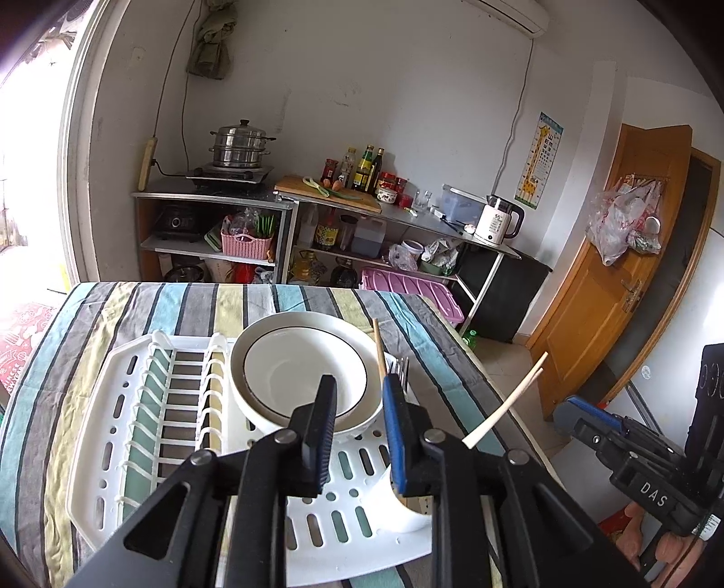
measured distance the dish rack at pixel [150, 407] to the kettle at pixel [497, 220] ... 1372 mm
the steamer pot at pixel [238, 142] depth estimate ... 939 mm
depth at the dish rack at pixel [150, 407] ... 218 mm
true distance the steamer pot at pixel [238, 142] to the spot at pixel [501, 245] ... 1344 mm
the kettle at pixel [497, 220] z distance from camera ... 1137 mm
